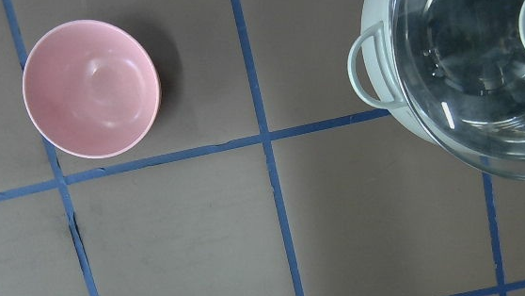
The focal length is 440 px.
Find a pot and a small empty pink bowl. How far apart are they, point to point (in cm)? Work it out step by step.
Pot: at (373, 68), depth ≈ 40.7 cm
Small empty pink bowl: at (92, 88), depth ≈ 47.4 cm
Offset in the image plane ≈ 29.4 cm
Depth offset = 47.4 − 40.7 = 6.7 cm
Total distance = √(offset in the image plane² + depth offset²) = √(29.4² + 6.7²) = 30.2 cm
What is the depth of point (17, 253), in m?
0.511
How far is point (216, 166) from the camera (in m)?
0.497
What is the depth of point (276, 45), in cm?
47.7
